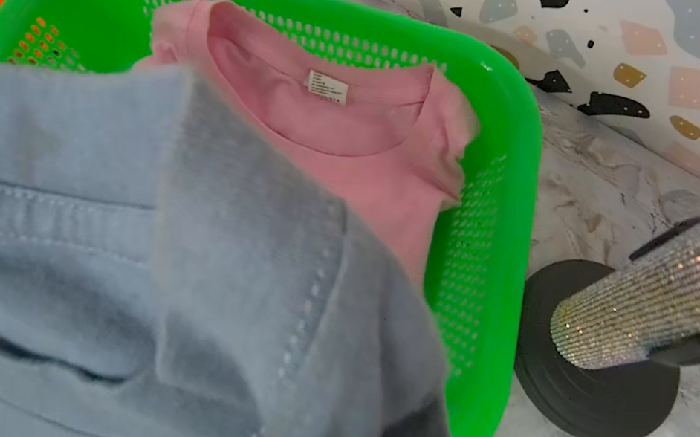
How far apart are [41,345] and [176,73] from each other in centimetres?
7.0

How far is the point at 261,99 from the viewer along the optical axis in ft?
1.195

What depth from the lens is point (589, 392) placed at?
1.130 ft

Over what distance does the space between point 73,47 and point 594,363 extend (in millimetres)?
405

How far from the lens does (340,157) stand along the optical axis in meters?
0.370

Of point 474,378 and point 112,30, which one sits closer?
point 474,378

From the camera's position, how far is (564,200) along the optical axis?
1.339ft

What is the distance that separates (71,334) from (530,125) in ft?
0.924

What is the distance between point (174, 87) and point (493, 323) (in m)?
0.230

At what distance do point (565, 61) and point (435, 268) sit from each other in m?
0.212

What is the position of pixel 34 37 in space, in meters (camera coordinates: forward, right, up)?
(0.336, -0.225, 0.120)

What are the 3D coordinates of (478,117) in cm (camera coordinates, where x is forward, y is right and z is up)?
(35.2, 9.0, 6.8)

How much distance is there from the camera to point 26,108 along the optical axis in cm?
9.5

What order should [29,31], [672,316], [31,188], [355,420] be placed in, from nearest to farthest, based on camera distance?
[355,420] < [31,188] < [672,316] < [29,31]

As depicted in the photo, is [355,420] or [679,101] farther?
[679,101]

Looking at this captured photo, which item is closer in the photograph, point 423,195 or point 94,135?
point 94,135

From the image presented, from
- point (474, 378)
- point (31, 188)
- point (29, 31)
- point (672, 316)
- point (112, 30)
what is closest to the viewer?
point (31, 188)

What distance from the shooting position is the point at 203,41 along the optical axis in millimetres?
339

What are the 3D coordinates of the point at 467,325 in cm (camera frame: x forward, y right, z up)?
(30.0, 6.7, -5.6)

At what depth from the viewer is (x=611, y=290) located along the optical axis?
232mm

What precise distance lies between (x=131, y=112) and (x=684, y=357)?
0.217 metres

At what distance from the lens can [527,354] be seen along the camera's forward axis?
1.156ft

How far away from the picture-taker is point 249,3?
1.154 ft
